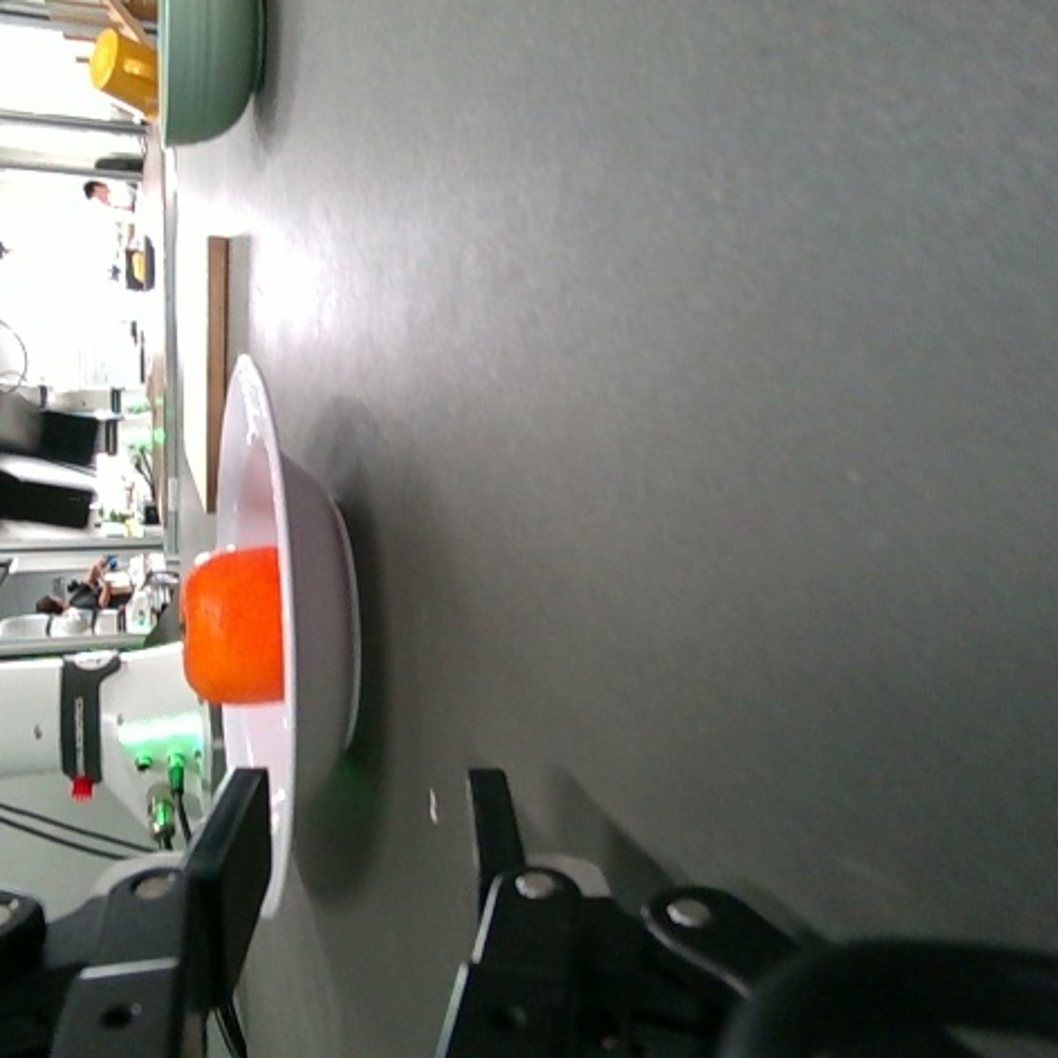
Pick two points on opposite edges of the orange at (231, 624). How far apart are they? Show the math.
Actual size ≈ 6.0 cm
Opposite edges: (228, 550), (235, 702)
Size in pixels = √((235 - 228)² + (702 - 550)²) = 152 px
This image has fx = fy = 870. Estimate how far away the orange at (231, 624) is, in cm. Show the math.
Depth = focal length · actual size / size in pixels = 870 · 6.0 / 152 = 34.3 cm
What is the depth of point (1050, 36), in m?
0.078
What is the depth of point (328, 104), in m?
0.348
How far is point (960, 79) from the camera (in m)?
0.086
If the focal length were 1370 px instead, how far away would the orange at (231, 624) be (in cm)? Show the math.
Depth = focal length · actual size / size in pixels = 1370 · 6.0 / 152 = 54.1 cm
